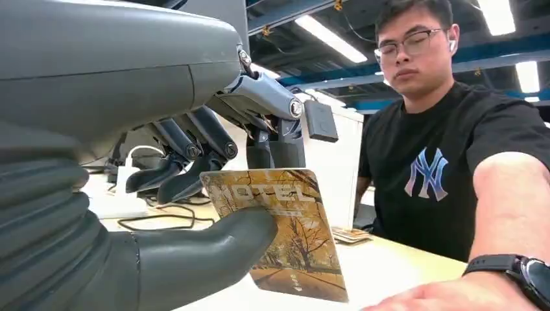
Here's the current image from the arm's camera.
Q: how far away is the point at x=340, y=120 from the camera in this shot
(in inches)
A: 22.4 inches
